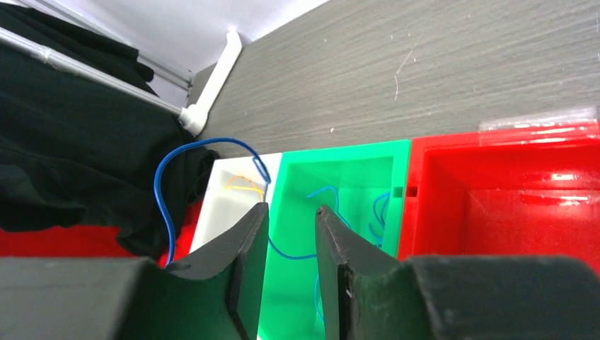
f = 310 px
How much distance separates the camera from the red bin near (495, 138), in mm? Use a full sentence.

The distance from the camera to the red bin near (495, 138) comes out to 157 mm.

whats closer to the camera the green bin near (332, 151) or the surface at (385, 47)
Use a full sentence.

Comparing the green bin near (332, 151) and the surface at (385, 47), the smaller distance from the camera belongs to the green bin near (332, 151).

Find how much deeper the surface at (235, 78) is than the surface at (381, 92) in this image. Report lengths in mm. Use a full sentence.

The depth of the surface at (235, 78) exceeds that of the surface at (381, 92) by 255 mm.

